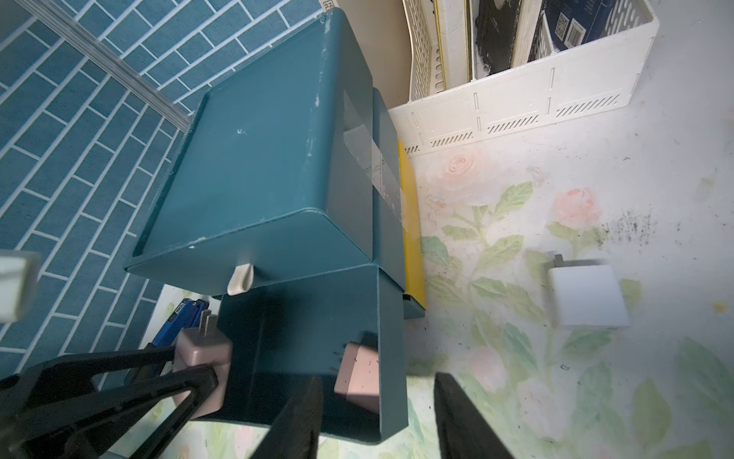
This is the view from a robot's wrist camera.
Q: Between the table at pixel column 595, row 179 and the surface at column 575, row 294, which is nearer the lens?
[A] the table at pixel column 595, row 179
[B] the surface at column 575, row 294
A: [B] the surface at column 575, row 294
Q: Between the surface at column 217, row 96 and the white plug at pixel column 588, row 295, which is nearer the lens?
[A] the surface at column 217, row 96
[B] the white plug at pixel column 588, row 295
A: [B] the white plug at pixel column 588, row 295
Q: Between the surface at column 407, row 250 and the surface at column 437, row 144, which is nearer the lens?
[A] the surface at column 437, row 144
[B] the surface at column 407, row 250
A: [B] the surface at column 407, row 250
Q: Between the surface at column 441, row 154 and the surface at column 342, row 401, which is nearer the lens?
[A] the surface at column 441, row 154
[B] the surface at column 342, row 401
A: [B] the surface at column 342, row 401
